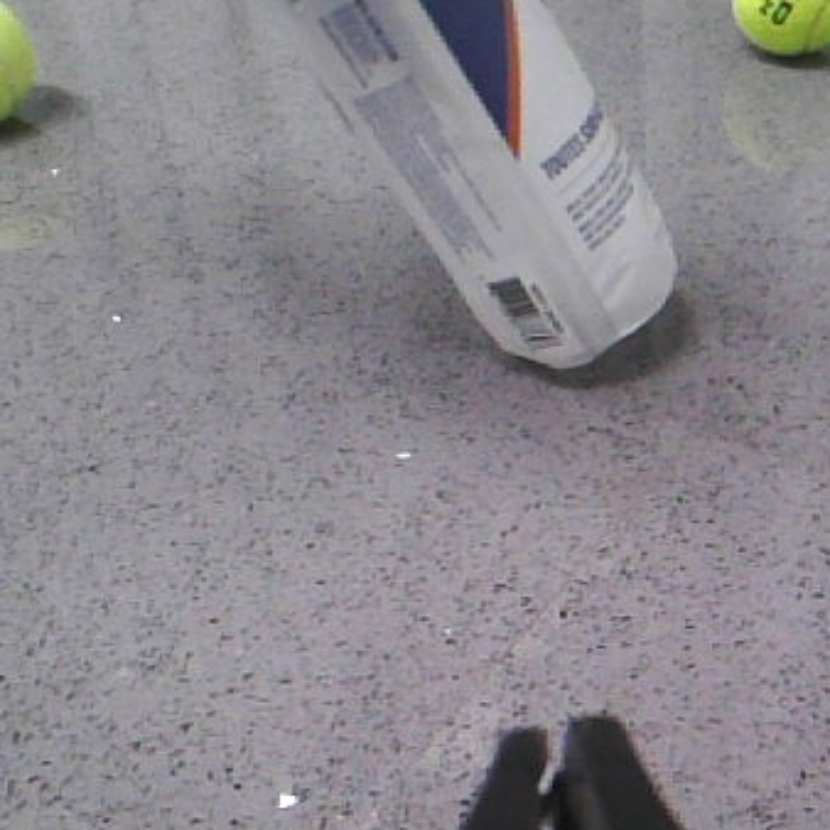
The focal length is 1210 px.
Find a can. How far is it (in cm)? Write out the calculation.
Position in the image: (494, 146)
Opposite edges: (372, 166), (566, 41)
Apparent size = √((566 - 372)² + (166 - 41)²) = 231 px
Actual size ≈ 7.0 cm
Distance from the camera = focal length · actual size / apparent size = 1210 · 7.0 / 231 = 36.7 cm
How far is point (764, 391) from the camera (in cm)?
42.5
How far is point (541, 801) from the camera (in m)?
0.096
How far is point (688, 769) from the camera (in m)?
0.312
